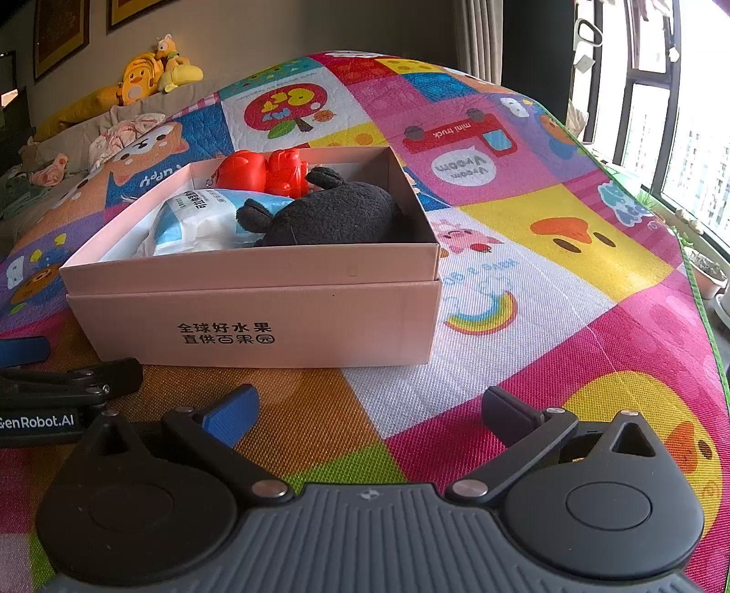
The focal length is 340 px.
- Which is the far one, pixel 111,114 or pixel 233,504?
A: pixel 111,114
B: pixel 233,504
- A: pixel 111,114
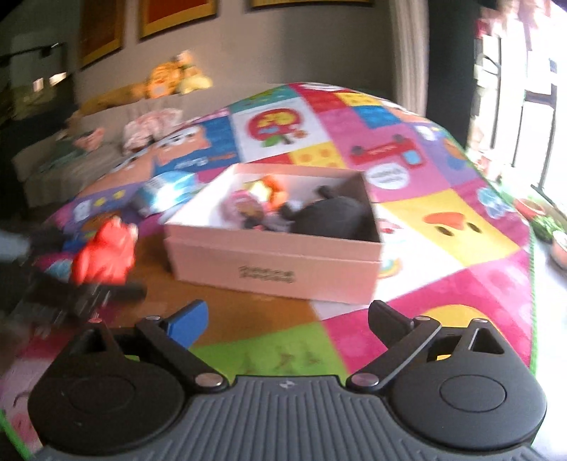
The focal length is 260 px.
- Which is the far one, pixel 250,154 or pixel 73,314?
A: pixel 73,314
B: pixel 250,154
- B: pixel 250,154
